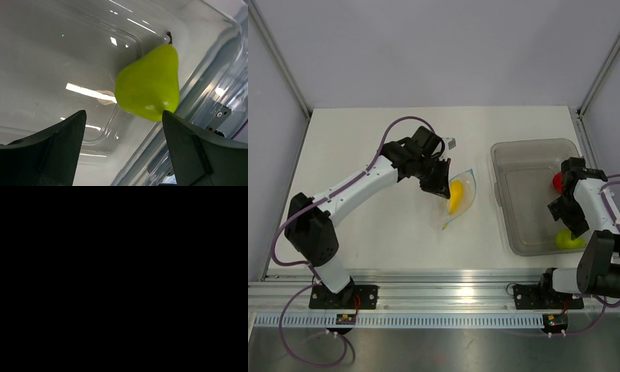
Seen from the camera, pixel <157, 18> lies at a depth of 179mm.
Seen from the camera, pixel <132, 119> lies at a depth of 252mm.
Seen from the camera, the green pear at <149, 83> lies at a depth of 146mm.
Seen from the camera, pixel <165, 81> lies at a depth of 148mm.
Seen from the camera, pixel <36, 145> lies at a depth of 70mm.
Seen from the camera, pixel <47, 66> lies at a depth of 184mm.
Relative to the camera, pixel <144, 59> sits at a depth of 162mm.
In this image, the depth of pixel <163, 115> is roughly 145mm.
